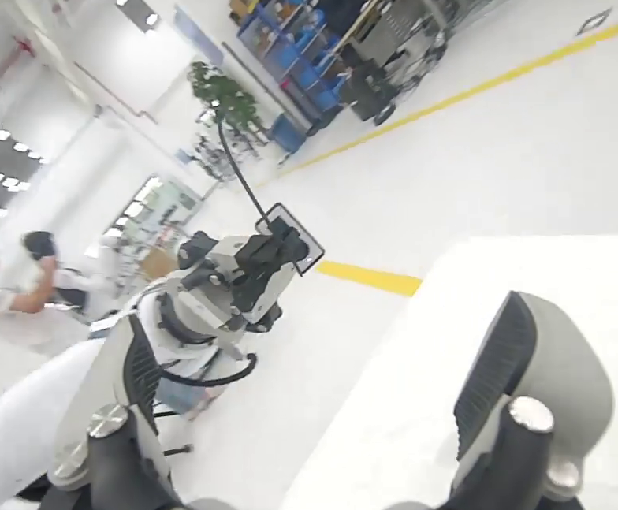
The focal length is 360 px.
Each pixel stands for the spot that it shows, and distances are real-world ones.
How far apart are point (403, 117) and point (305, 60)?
2.23m

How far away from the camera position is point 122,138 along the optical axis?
256.94 inches

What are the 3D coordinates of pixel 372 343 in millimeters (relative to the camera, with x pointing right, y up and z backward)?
(296, -421, -1606)

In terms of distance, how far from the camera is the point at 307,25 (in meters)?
4.68

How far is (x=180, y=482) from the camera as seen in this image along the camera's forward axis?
1.98 m

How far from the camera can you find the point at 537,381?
7.4 centimetres

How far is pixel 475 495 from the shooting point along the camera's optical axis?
0.06 m

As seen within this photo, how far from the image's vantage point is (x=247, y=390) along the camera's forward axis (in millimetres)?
2129

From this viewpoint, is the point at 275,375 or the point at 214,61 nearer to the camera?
the point at 275,375

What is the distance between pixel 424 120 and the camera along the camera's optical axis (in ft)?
9.25

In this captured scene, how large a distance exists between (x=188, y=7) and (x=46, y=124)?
3.52 metres

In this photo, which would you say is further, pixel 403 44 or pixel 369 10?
pixel 403 44

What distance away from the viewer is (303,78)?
16.418ft

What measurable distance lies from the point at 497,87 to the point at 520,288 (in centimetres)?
237.6

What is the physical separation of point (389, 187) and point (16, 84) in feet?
21.98

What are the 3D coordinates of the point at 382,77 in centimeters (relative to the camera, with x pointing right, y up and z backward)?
(72.8, 171.7, -366.0)

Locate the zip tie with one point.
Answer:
(236,166)
